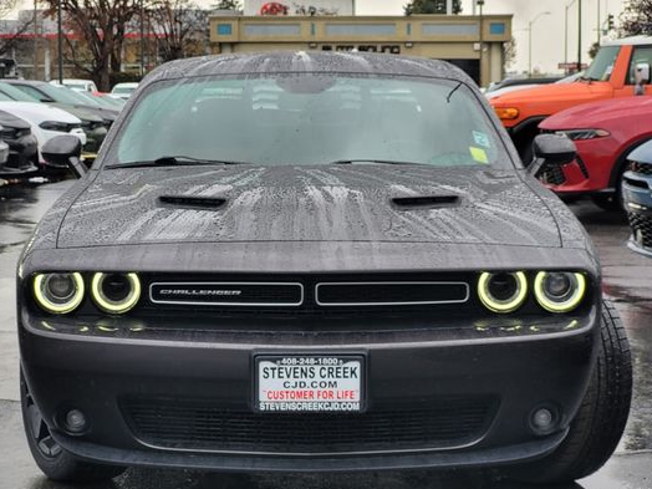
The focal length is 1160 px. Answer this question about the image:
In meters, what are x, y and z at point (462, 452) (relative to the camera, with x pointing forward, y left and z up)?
(3.36, -0.39, -0.60)

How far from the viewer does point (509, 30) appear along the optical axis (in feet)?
234

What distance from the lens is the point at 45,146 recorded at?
16.7ft

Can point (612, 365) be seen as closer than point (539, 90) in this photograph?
Yes

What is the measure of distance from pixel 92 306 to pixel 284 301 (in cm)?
57

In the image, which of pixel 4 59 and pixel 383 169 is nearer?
pixel 383 169

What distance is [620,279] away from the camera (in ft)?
27.8

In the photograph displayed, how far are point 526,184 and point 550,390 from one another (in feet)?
3.46

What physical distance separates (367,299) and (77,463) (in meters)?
1.20

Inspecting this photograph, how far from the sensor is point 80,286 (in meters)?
3.38

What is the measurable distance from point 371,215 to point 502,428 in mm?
752

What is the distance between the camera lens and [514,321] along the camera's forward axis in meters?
3.36

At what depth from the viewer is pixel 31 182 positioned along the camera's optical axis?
17600 millimetres

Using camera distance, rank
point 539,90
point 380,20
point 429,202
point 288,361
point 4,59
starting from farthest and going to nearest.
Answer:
point 380,20, point 4,59, point 539,90, point 429,202, point 288,361

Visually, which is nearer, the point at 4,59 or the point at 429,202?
the point at 429,202

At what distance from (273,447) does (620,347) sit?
123 centimetres

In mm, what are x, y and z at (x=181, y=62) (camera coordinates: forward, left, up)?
(5379, 673, 843)

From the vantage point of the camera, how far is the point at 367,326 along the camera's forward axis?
3.30 metres

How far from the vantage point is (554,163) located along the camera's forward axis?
4.99 m

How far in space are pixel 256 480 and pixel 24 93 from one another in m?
16.3

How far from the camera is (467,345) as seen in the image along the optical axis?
10.6 ft

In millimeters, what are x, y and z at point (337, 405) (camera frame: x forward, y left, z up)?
(3231, -33, -446)

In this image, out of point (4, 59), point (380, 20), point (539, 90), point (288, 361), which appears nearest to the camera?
point (288, 361)
